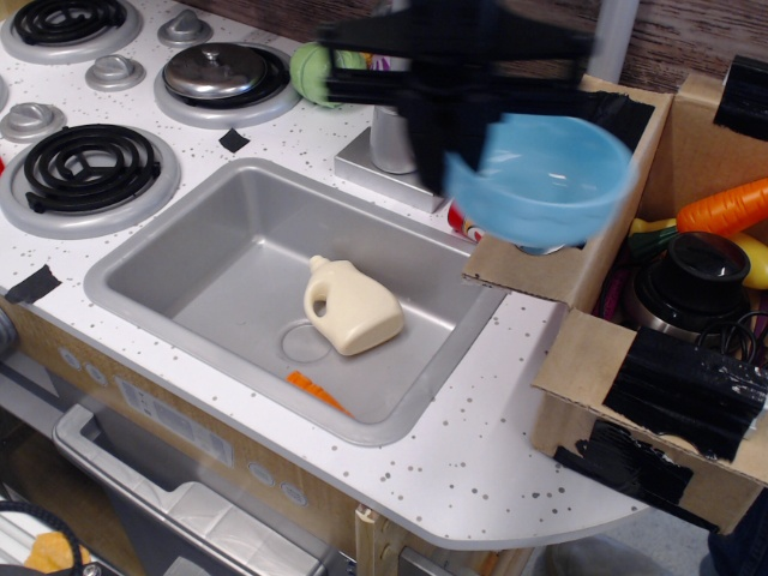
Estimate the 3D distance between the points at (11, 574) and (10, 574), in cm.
0.0
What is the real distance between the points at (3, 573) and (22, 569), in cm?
0.7
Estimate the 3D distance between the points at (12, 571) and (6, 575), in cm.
0.2
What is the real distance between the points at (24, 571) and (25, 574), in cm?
0.1
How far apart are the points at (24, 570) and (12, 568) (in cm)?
0.5
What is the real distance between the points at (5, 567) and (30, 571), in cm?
1.0
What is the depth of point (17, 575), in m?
0.261
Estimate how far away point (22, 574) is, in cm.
26.1
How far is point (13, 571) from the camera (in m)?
0.261
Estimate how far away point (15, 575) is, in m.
0.261
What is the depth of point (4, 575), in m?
0.261
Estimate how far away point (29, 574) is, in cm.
26.1
